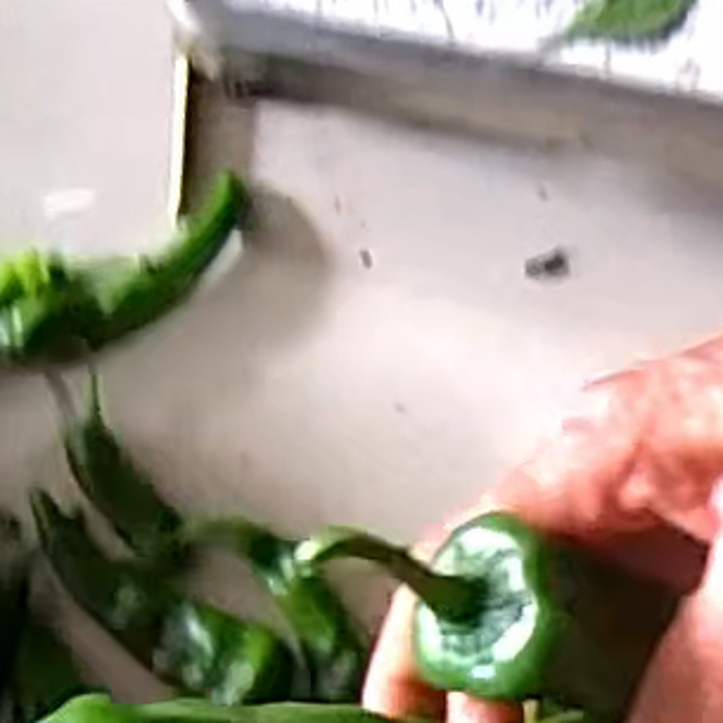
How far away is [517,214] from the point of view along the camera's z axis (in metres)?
0.579

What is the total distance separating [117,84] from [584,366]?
0.240m

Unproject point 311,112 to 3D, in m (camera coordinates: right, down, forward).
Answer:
(-0.020, -0.100, 0.594)

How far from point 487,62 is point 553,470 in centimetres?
26.3

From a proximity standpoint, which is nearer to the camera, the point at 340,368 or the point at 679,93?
the point at 679,93

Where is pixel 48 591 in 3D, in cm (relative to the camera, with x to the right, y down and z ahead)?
(-11.8, 8.7, 54.7)

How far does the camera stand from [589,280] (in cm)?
56.7

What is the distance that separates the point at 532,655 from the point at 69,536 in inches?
13.23

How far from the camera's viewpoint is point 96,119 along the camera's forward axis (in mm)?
638

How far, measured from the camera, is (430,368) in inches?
22.14

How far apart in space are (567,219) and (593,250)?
1.6cm

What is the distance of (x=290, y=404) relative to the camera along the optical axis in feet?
1.846

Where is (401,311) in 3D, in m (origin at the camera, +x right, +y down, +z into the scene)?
(0.016, -0.019, 0.572)

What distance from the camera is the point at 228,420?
0.562 m

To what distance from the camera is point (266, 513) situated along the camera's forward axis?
0.547 metres

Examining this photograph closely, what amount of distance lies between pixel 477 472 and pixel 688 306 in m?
0.103

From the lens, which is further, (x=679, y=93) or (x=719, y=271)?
(x=719, y=271)

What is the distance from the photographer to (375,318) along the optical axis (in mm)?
573

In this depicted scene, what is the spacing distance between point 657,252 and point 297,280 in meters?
0.142

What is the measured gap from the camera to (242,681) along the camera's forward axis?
51.0cm
